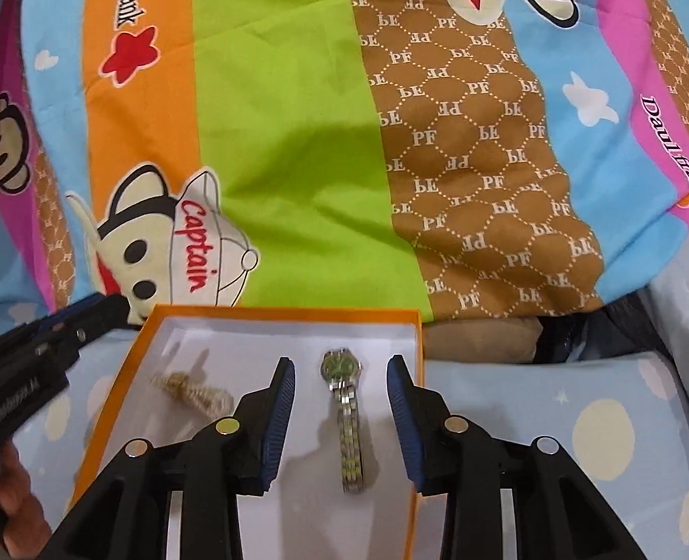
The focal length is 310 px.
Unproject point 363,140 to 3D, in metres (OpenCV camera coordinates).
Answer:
(0.014, -0.101, 0.211)

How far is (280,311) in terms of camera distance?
20.2 centimetres

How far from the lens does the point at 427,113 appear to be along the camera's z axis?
19.7cm

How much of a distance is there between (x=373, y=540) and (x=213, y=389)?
14.0 cm

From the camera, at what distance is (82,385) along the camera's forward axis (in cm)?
21.3

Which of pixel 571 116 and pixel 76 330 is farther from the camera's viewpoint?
pixel 571 116

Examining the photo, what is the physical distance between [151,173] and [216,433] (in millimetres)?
262

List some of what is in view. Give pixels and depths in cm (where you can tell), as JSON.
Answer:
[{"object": "orange-rimmed box", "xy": [415, 350], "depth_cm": 18.6}, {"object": "strand", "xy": [193, 390]}, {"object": "silver watch", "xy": [347, 405], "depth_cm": 17.0}]

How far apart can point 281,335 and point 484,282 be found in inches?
6.13

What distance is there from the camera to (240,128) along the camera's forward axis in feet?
0.71

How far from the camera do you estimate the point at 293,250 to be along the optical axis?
258 millimetres

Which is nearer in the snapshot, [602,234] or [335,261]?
[602,234]

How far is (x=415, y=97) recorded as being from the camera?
196mm

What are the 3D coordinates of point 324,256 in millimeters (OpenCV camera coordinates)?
(-16, -19, 254)

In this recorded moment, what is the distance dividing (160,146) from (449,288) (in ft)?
0.91

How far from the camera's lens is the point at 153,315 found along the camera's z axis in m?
0.22

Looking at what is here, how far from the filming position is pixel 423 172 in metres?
0.22

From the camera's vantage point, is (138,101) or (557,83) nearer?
(557,83)
